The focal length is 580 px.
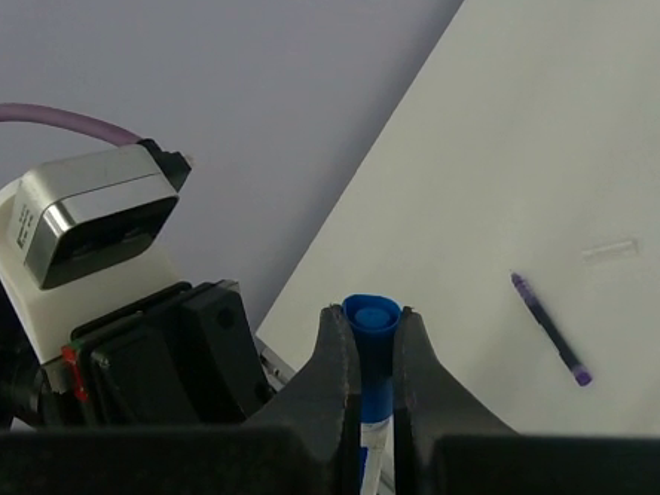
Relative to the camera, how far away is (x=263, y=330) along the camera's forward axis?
27.84 inches

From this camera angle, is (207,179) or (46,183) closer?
(46,183)

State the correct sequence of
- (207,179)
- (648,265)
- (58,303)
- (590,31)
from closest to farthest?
(58,303), (648,265), (590,31), (207,179)

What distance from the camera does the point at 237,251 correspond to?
71.8 cm

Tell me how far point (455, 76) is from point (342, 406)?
2.129 feet

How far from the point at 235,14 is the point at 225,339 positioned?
0.51 m

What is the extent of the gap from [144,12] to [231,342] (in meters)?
0.48

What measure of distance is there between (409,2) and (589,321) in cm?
51.0

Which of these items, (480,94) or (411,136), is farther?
(411,136)

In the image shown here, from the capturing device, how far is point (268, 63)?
0.67 m

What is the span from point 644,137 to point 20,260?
441 millimetres

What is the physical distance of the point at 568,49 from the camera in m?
0.56

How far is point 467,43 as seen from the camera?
69.4cm

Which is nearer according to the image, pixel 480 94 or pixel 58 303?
pixel 58 303

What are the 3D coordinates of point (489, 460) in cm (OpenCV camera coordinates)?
(1.1, 1.5, 3.9)

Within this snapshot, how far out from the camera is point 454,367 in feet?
1.56

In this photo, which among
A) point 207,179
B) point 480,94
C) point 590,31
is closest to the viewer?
point 590,31

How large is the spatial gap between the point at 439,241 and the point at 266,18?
321 mm

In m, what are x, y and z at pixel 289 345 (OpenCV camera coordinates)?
(-0.044, 0.109, 0.657)

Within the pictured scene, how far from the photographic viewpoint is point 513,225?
0.50 m

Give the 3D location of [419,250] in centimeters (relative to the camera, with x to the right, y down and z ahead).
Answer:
(9.0, 0.3, 57.5)

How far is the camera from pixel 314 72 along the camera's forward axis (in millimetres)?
705

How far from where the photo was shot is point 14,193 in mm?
183
